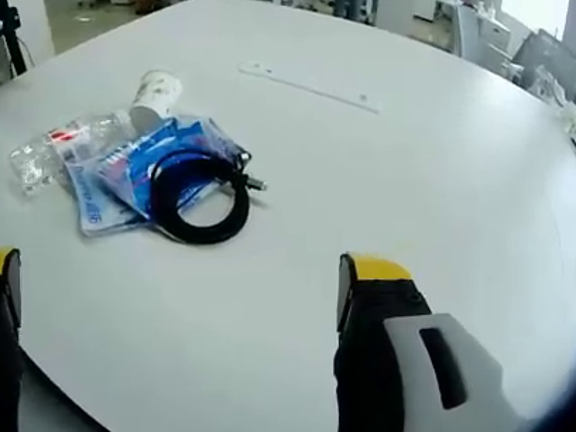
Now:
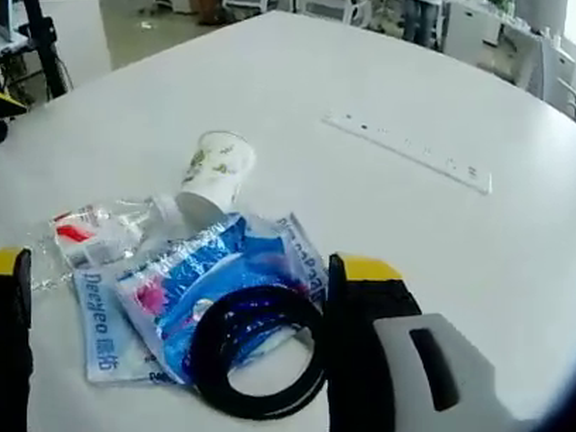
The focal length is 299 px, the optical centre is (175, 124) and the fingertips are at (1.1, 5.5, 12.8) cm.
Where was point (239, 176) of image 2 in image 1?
[171, 97]
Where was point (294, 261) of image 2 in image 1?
[212, 141]
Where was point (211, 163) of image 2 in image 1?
[151, 88]
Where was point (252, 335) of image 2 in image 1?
[189, 184]
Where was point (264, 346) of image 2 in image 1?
[200, 194]
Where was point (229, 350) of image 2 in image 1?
[175, 195]
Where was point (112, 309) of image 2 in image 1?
[93, 187]
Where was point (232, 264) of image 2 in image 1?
[169, 144]
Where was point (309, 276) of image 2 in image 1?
[224, 150]
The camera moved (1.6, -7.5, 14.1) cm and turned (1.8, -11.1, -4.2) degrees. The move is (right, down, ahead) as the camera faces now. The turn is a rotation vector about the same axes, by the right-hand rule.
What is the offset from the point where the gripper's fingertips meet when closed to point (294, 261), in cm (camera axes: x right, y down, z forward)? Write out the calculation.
In image 1: (212, 141)
Lens distortion: too large to triangulate
Depth by eye ≈ 20.7 cm
Right of the camera ≈ 9.5 cm
Down from the camera ≈ 11.0 cm
From the fingertips = (right, down, depth) - fingertips = (9.5, 11.0, 20.7) - (1.1, 5.5, 12.8) = (8.4, 5.5, 7.9) cm
Between the fingers? no
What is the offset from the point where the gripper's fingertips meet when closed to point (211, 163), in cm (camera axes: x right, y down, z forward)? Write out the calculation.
In image 1: (151, 88)
Lens distortion: small
Corrected for the turn = (151, 88) rotated by (-1.8, 11.1, 4.2) degrees = (211, 98)
Disparity in y = 98 - 163 = -65 px
Pixels from centre = 98 - 124 = -26 px
Depth = (focal length × move down - pixels from centre × move ahead) / disparity = (299 × (-7.5) - (-26) × 14.1) / (-65) = (-2242.5 - (-366.6)) / (-65) = -1875.9 / (-65) = 28.9 cm
Right of the camera = (x - centre x) × depth / focal length = (211 - 175) × 28.9 / 299 = 3.5 cm
Down from the camera = (y - centre y) × depth / focal length = (163 - 124) × 28.9 / 299 = 3.8 cm
From the fingertips = (right, down, depth) - fingertips = (3.5, 3.8, 28.9) - (1.1, 5.5, 12.8) = (2.4, -1.7, 16.1) cm
Between the fingers? no
